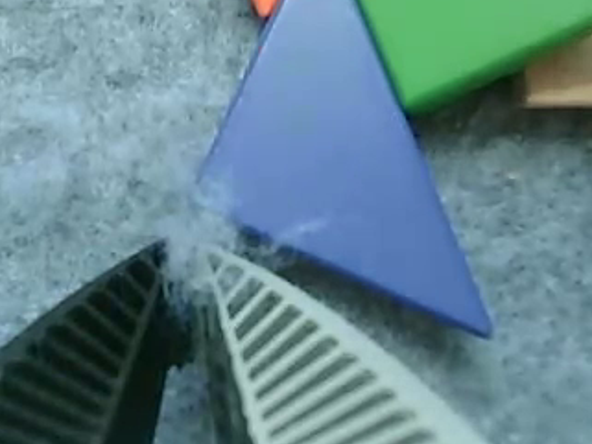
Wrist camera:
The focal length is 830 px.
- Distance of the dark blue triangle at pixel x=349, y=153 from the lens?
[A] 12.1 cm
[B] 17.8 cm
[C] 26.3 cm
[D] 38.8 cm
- [A]
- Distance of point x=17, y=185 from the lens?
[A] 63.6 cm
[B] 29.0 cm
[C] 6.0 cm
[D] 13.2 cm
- [D]
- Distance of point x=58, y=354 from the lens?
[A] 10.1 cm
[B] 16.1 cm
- [A]
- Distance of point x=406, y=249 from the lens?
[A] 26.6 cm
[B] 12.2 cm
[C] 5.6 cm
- [B]
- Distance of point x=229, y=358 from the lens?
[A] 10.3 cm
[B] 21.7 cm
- [A]
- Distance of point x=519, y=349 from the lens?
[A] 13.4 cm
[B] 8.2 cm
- [A]
